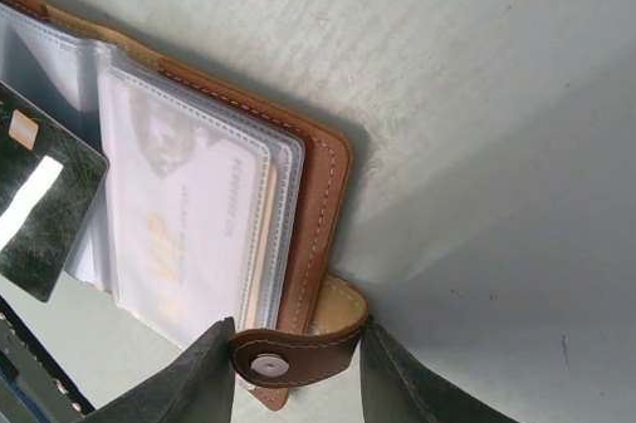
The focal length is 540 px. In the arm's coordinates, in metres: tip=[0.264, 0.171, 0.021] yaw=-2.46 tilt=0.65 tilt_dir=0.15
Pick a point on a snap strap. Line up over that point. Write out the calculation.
Snap strap: pixel (293, 358)
Going straight down, the gripper lands at: (304, 323)
Offset right in the picture ≈ 0.007 m, ignoring height (the point only appears left of the landing spot because of the viewpoint)
Offset up in the picture ≈ 0.004 m
Picture right, in the arm's axes = (cos(yaw), sin(yaw)) = (cos(-2.46), sin(-2.46)) = (-0.777, -0.630)
Picture up, in the arm's axes = (-sin(yaw), cos(yaw)) = (0.630, -0.777)
Move = offset right × picture right + offset up × picture up = 0.007 × (-0.777, -0.630) + 0.004 × (0.630, -0.777) = (-0.003, -0.008) m
Goal = tip + move = (0.264, 0.171) + (-0.003, -0.008) = (0.261, 0.163) m
Length of the move = √((-0.003)² + (-0.008)²) = 0.009 m
Lined up before moving (within 0.02 m)? 0.009 < 0.02, so yes
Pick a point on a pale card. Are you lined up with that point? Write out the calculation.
Pale card: pixel (180, 245)
Going straight down, the gripper lands at: (304, 323)
Offset right in the picture ≈ -0.042 m
Offset up in the picture ≈ 0.013 m
Picture right, in the arm's axes = (cos(yaw), sin(yaw)) = (cos(-2.46), sin(-2.46)) = (-0.777, -0.630)
Picture up, in the arm's axes = (-sin(yaw), cos(yaw)) = (0.630, -0.777)
Move = offset right × picture right + offset up × picture up = -0.042 × (-0.777, -0.630) + 0.013 × (0.630, -0.777) = (0.041, 0.016) m
Goal = tip + move = (0.264, 0.171) + (0.041, 0.016) = (0.305, 0.187) m
Length of the move = √(0.041² + 0.016²) = 0.044 m
Lined up (within 0.02 m)? 0.044 ≥ 0.02, so no
